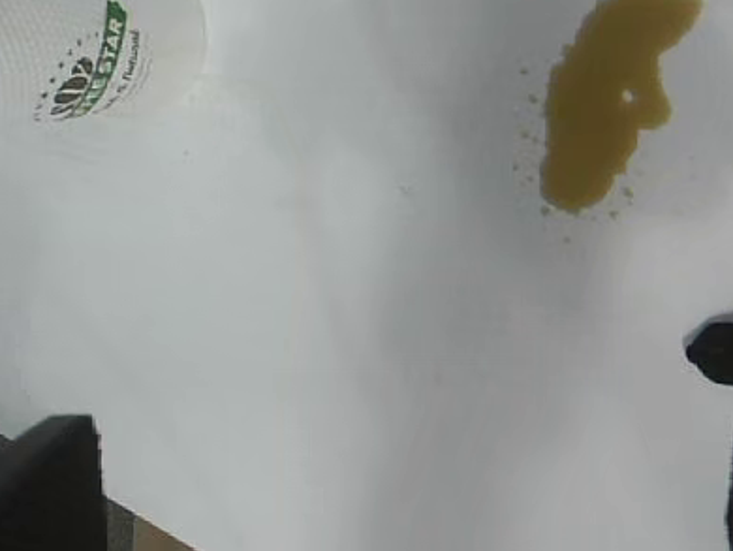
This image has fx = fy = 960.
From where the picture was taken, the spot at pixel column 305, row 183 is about 36 centimetres away.
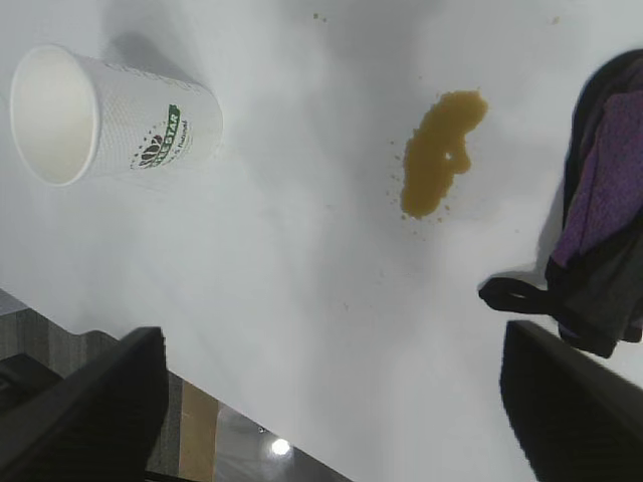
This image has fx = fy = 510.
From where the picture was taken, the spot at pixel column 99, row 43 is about 43 centimetres away.
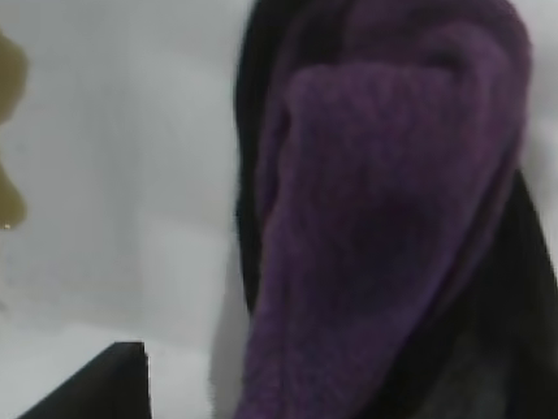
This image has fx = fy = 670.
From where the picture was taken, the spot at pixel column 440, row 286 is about 11 centimetres away.
